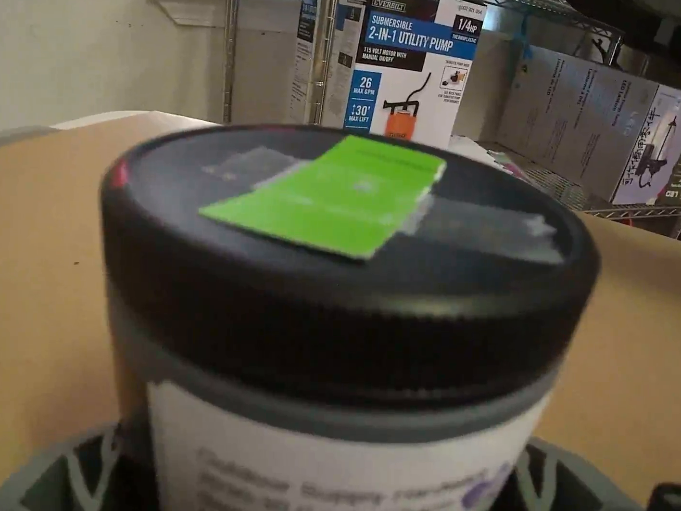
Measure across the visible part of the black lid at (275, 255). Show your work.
Physical span ~ 6.1 cm
Edge pixels: (102, 222), (580, 314)
Span in pixels = sqrt((580 - 102)**2 + (314 - 222)**2) = 487 px
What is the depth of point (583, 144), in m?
1.069
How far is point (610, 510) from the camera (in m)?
0.071
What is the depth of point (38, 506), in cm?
7.3
